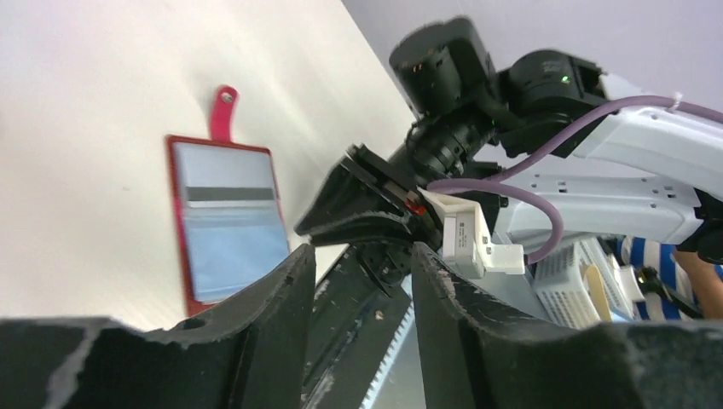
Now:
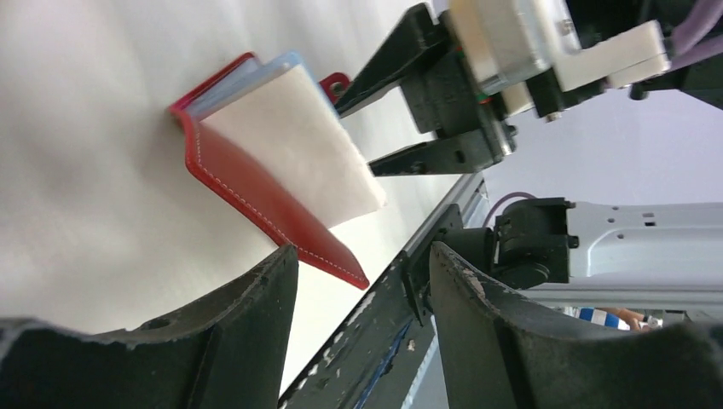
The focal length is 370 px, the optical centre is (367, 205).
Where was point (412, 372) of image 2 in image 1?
[388, 337]
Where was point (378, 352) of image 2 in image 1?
[342, 326]
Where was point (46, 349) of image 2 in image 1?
on the gripper
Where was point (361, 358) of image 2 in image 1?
[324, 334]
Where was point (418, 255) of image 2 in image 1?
[372, 238]
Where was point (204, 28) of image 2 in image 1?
[112, 132]
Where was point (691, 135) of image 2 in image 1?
[628, 46]
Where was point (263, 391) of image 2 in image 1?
on the gripper
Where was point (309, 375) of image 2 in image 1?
hidden
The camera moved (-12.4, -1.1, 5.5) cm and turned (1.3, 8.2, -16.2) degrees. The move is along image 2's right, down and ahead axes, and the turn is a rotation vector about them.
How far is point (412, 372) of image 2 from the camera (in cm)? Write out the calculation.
In image 1: (388, 337)
Lens distortion: small
With the camera's turn undone = (388, 337) rotated by (-1.3, -8.2, 16.2) degrees = (296, 341)
Parallax in x = 296 - 412 = -116 px
Pixels from centre = 296 - 367 = -71 px
Depth = (focal length · move right - pixels from centre · move ahead) / parallax = (370 · (-12.4) - (-71) · 5.5) / (-116) = (-4588 - (-390.5)) / (-116) = -4197.5 / (-116) = 36.2 cm
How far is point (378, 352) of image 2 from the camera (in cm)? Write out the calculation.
In image 1: (342, 326)
Lens distortion: small
With the camera's turn undone = (342, 326) rotated by (-1.3, -8.2, 16.2) degrees = (253, 319)
Parallax in x = 253 - 378 = -125 px
Pixels from centre = 253 - 367 = -114 px
Depth = (focal length · move right - pixels from centre · move ahead) / parallax = (370 · (-12.4) - (-114) · 5.5) / (-125) = (-4588 - (-627)) / (-125) = -3961 / (-125) = 31.7 cm
